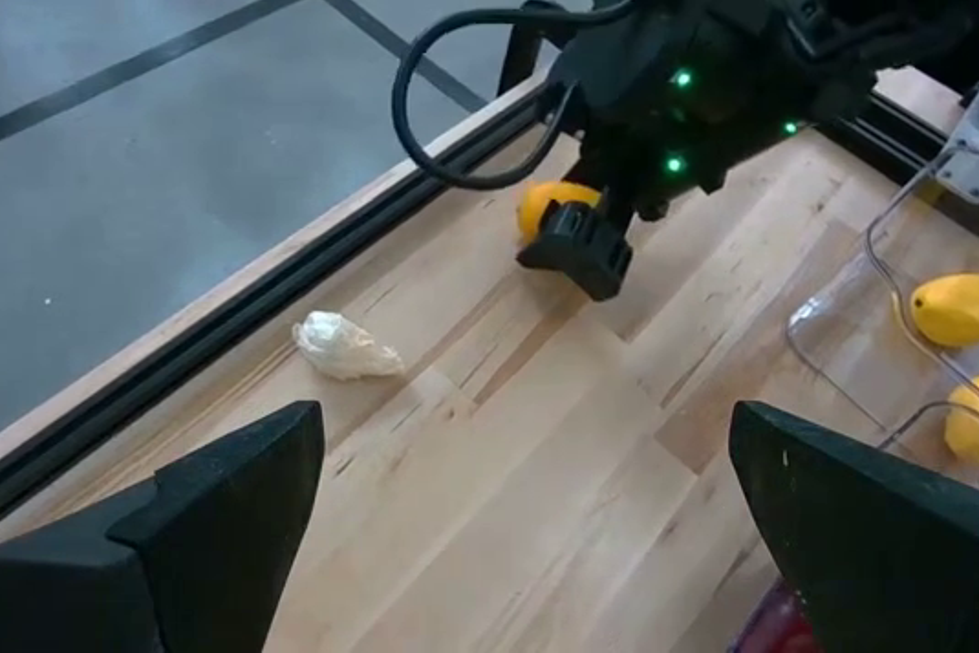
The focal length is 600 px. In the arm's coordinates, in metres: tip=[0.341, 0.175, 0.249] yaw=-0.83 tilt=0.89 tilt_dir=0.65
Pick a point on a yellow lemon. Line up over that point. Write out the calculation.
Yellow lemon: pixel (974, 439)
Spot straight below the gripper: (446, 599)
Error right in the picture ~ 0.352 m
Error up in the picture ~ 0.101 m
Picture right, in the arm's axes = (cos(yaw), sin(yaw)) = (cos(-0.83), sin(-0.83)) = (0.675, -0.738)
Picture up, in the arm's axes = (-sin(yaw), cos(yaw)) = (0.738, 0.675)
Move = error right * picture right + error up * picture up = 0.352 * (0.675, -0.738) + 0.101 * (0.738, 0.675) = (0.312, -0.192) m
Goal = tip + move = (0.341, 0.175) + (0.312, -0.192) = (0.653, -0.017) m
Distance to move = sqrt(0.312**2 + (-0.192)**2) = 0.366 m
Lined up before moving (within 0.02 m)? 0.366 >= 0.02, so no
